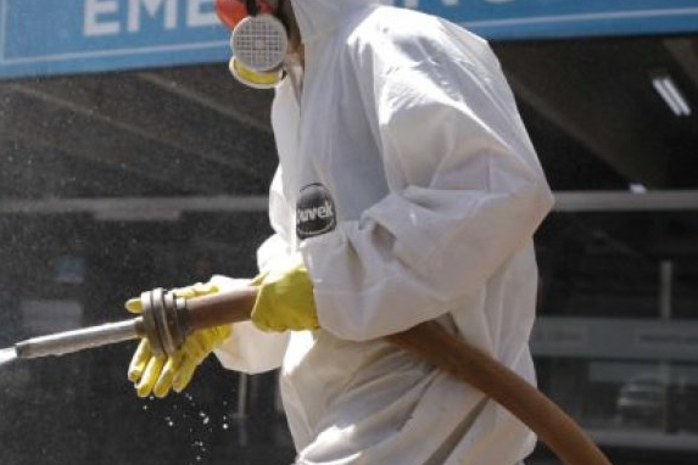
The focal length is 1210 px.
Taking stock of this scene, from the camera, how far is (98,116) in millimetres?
11505

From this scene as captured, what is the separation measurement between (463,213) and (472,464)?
43cm

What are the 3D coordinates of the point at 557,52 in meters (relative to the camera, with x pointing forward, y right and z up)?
(9.03, 1.55, 1.33)

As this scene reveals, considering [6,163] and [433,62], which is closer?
[433,62]

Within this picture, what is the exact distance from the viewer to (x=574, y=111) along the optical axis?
10.5 m

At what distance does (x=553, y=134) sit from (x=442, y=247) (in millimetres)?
10109

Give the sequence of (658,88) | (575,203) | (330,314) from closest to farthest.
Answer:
(330,314)
(658,88)
(575,203)

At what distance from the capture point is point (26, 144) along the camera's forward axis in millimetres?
13198

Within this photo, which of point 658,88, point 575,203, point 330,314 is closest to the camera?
point 330,314

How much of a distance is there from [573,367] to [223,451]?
164 inches

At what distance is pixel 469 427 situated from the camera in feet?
6.38

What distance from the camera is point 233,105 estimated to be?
10.8m

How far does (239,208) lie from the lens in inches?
541

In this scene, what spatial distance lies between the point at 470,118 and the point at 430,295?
27cm

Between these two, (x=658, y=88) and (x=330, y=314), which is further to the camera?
(x=658, y=88)

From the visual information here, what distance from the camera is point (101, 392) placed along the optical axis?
13907 millimetres

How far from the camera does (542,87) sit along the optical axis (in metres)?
9.66

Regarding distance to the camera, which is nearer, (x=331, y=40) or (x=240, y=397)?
(x=331, y=40)

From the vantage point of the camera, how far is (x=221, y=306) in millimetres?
1947

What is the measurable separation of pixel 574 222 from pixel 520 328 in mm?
11076

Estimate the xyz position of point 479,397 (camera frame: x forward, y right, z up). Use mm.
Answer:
(1935, 208, -264)

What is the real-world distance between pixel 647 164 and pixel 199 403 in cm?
539

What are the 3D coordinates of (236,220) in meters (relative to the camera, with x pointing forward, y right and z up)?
(13.84, -1.28, 0.13)
